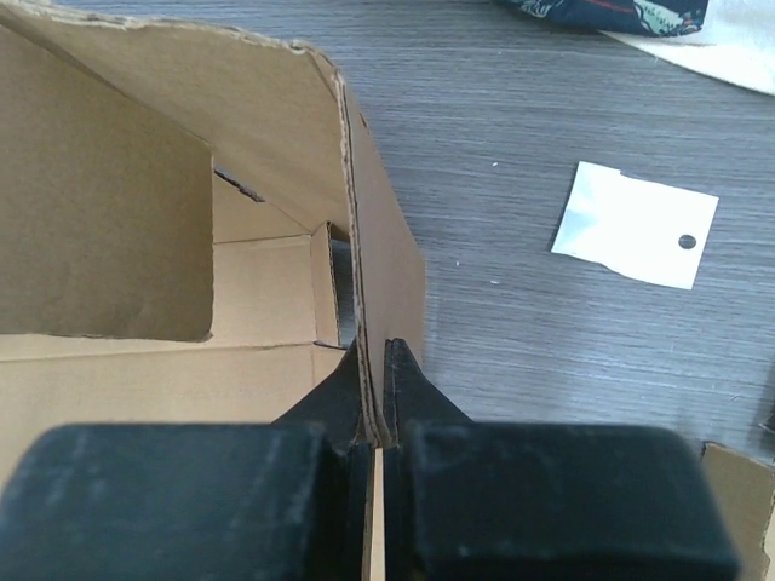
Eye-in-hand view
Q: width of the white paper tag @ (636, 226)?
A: 7 cm
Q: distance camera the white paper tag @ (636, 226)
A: 24 cm
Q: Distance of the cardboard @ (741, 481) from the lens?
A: 19 cm
